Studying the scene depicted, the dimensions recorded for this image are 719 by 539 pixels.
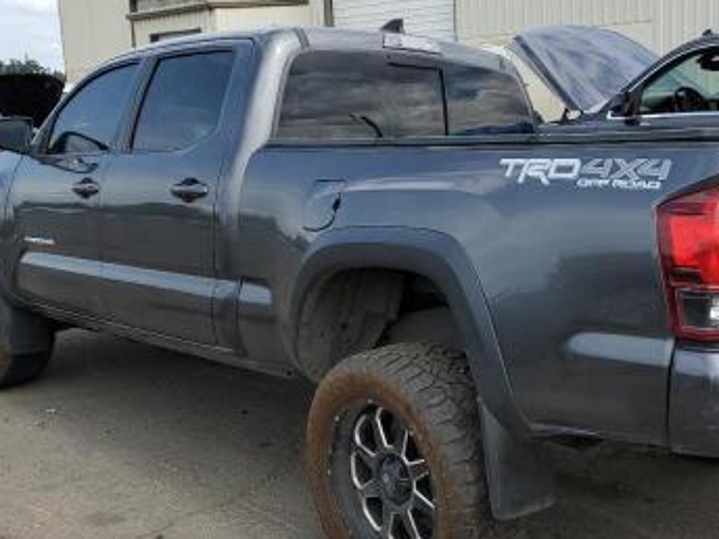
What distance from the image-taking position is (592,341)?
2.73 m

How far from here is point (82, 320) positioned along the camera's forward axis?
5.30 meters

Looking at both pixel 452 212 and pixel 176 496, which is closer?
pixel 452 212

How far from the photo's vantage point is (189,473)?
480 centimetres

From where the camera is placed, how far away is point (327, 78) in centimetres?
436

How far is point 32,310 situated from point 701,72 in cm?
508

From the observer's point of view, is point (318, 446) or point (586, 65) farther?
point (586, 65)

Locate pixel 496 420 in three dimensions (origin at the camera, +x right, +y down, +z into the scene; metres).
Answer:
(0.39, 0.43, 3.05)

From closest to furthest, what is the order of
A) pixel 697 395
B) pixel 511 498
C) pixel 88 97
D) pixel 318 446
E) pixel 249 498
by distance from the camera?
pixel 697 395
pixel 511 498
pixel 318 446
pixel 249 498
pixel 88 97

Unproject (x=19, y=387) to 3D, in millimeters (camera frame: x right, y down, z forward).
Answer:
(-1931, 681, 6348)

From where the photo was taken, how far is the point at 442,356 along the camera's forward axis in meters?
3.35

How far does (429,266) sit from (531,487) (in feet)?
2.35

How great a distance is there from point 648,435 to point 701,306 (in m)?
0.37

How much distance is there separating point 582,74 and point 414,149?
5761mm

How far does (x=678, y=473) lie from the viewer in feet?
14.5

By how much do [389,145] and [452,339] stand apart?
2.16 feet

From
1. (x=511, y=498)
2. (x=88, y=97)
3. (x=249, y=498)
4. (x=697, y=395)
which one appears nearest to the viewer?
(x=697, y=395)

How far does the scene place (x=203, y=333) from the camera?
4.33 meters

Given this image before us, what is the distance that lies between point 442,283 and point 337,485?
2.88 feet

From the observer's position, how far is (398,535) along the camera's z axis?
3.47 metres

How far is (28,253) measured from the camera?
5.61m

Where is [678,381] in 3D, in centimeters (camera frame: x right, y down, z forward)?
(78, 27, 256)

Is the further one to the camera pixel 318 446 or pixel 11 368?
pixel 11 368
